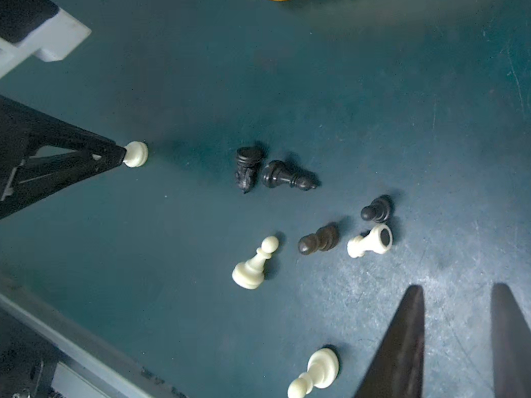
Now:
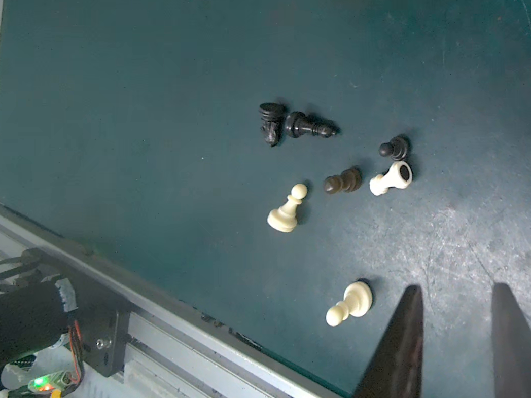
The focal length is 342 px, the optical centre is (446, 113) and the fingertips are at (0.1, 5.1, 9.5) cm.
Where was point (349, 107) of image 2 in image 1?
[332, 161]
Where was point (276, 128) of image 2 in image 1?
[252, 174]
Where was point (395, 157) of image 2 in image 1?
[377, 221]
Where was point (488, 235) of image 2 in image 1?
[466, 310]
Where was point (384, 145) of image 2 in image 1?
[366, 209]
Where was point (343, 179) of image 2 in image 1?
[319, 239]
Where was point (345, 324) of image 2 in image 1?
out of view
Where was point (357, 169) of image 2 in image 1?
[335, 226]
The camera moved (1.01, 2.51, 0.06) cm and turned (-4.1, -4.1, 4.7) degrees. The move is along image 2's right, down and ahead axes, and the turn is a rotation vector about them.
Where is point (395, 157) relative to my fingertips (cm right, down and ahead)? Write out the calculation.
In image 1: (377, 221)
Lens distortion: small, but non-square pixels can throw off triangulation
Estimated depth ≈ 24.1 cm
Right of the camera ≈ -3.6 cm
Down from the camera ≈ 2.9 cm
From the fingertips = (right, down, depth) - fingertips = (-3.6, 2.9, 24.1) - (0.1, 5.1, 9.5) = (-3.7, -2.2, 14.6) cm
Between the fingers? no
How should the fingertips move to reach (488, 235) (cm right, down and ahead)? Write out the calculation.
In image 1: (466, 310)
Lens distortion: small, but non-square pixels can throw off triangulation
Estimated depth ≈ 22.2 cm
Right of the camera ≈ 2.7 cm
Down from the camera ≈ 7.4 cm
From the fingertips = (right, down, depth) - fingertips = (2.7, 7.4, 22.2) - (0.1, 5.1, 9.5) = (2.6, 2.3, 12.7) cm
Between the fingers? no
